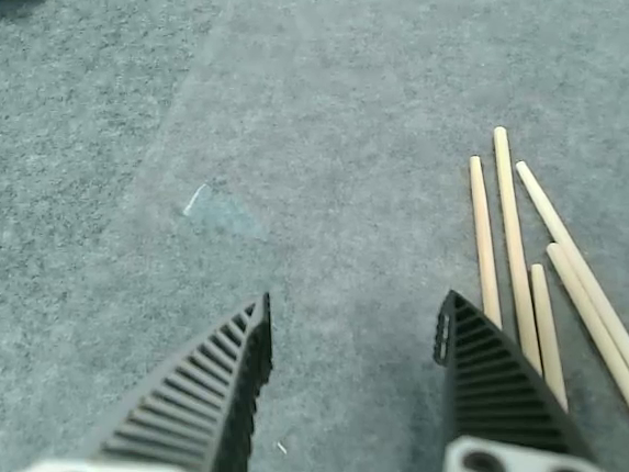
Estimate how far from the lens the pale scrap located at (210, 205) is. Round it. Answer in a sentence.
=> I'd say 0.24m.
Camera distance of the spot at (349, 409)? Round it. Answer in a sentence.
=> It's about 0.18m away.
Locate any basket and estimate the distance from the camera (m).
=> I can't find the basket in this picture.
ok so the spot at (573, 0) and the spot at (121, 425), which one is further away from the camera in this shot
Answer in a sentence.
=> The spot at (573, 0) is farther.
